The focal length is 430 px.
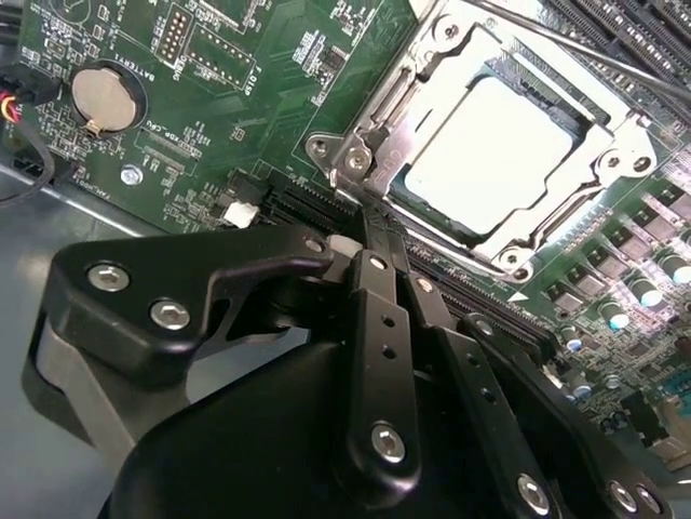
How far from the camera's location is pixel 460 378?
0.085 meters

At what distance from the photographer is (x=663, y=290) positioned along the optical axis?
173 millimetres

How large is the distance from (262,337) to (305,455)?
47mm

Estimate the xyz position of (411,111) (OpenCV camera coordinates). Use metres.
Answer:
(0.021, -0.045, 0.131)

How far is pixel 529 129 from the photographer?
13.1 cm

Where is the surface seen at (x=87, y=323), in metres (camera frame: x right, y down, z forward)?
(-0.039, 0.010, 0.065)

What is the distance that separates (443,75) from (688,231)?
113 millimetres

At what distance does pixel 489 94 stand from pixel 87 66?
4.85 inches

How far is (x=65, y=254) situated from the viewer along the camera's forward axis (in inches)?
2.75

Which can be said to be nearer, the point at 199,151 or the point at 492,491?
the point at 492,491

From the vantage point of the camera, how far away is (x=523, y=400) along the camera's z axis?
0.100 metres

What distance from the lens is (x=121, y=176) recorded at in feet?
0.508

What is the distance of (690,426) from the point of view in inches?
7.66

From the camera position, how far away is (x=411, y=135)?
13.5 cm

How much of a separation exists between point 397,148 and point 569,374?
14.3cm

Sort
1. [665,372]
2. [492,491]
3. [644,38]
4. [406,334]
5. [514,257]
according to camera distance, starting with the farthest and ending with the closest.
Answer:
[665,372] > [514,257] > [644,38] > [406,334] > [492,491]

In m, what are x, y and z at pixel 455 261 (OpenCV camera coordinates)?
(0.044, 0.001, 0.169)

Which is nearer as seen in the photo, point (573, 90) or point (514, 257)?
point (573, 90)

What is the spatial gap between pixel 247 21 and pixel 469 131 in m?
0.074

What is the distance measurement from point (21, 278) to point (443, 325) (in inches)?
5.37

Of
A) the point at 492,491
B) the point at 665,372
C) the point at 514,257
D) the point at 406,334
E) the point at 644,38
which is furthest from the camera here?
the point at 665,372

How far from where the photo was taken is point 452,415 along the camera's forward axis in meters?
0.081

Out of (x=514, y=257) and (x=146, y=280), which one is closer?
(x=146, y=280)
